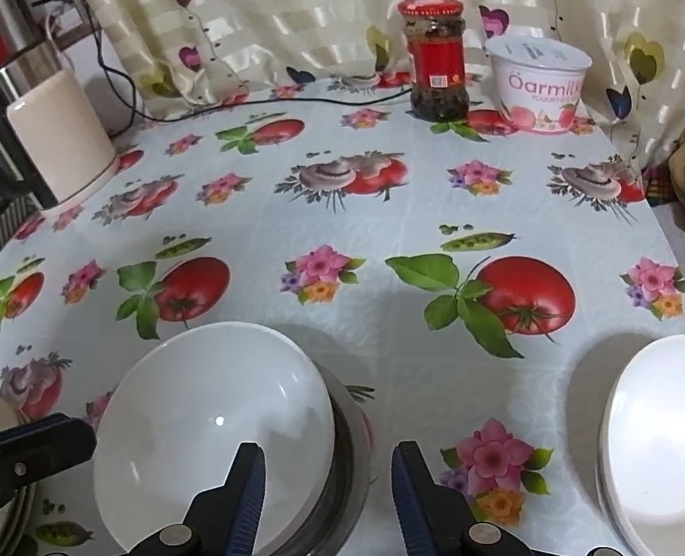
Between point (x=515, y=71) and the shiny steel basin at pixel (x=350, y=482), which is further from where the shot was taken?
Point (x=515, y=71)

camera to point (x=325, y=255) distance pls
About 31.2 centimetres

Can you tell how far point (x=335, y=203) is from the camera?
About 35.5 centimetres

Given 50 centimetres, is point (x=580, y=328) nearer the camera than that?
Yes

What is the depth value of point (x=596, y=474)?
About 13.2 centimetres

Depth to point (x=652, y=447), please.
About 15.9 centimetres

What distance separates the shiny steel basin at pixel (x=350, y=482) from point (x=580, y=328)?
About 17.2 centimetres

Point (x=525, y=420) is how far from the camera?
About 19.9 centimetres

